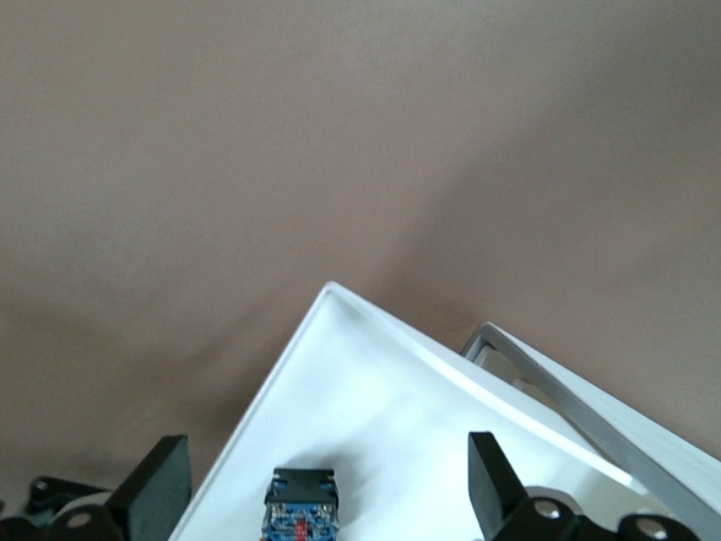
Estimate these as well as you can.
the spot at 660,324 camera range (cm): 41.4
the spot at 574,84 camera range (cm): 36.5
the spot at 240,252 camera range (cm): 37.5
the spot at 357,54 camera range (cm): 35.0
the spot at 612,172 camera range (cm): 38.2
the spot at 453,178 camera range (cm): 37.4
